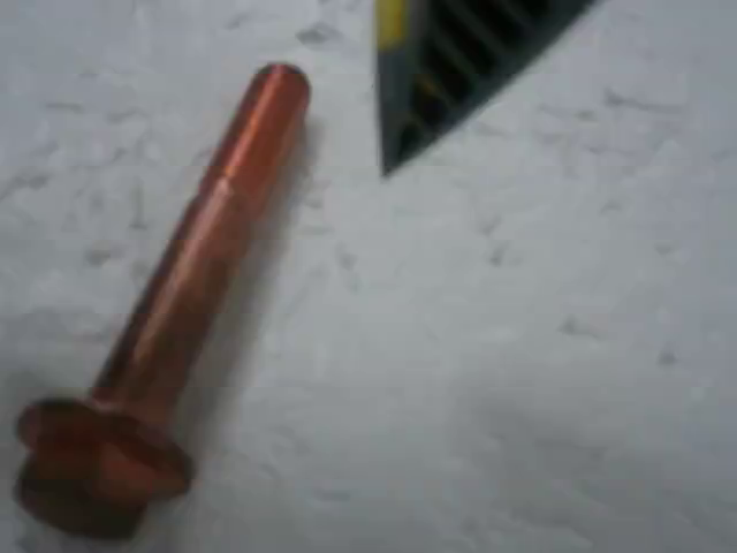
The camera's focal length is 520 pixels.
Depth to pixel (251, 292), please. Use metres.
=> ~0.151 m.
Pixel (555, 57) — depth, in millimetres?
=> ~130 mm.
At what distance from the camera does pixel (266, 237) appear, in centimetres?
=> ~15.1 cm.
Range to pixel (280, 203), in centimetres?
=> ~14.9 cm.
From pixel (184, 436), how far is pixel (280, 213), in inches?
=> ~2.6 in.
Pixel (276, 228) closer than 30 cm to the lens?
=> Yes.
